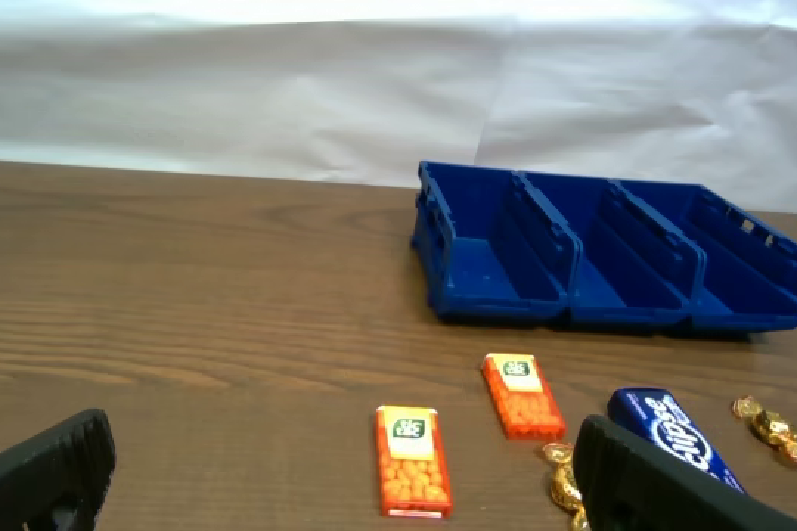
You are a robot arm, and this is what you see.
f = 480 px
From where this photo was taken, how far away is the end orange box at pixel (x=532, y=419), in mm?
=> About 307 mm.
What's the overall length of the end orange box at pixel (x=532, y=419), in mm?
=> About 63 mm.
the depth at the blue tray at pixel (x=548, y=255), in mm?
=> About 396 mm.
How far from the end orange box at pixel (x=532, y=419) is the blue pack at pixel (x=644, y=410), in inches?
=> About 2.8 in.
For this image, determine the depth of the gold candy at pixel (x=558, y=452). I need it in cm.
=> About 29.6 cm.
